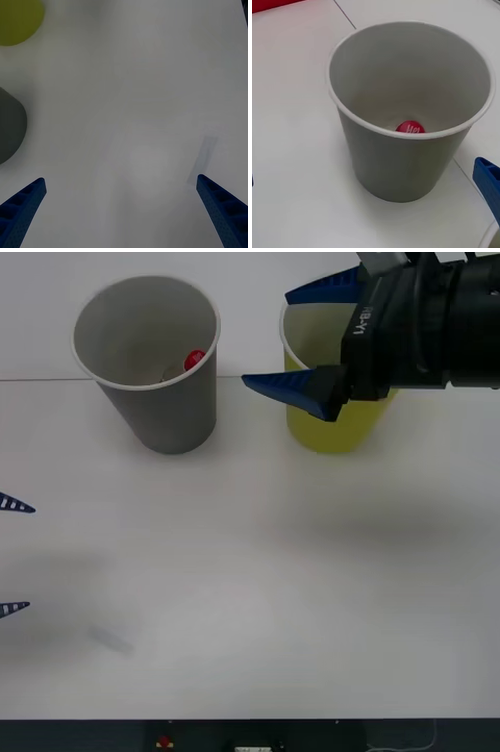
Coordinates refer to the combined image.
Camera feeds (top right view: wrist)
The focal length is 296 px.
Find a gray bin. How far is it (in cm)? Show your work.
Location: (408, 167)
Endpoints: (331, 56), (459, 145)
Apparent span = sqrt((459 - 331)^2 + (145 - 56)^2) = 156 px
Physical span: about 19.3 cm
Depth = focal length * physical span / apparent span = 296 * 19.3 / 156 = 36.6 cm
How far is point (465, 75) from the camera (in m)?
0.423
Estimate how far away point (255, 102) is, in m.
0.621
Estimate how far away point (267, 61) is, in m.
0.714
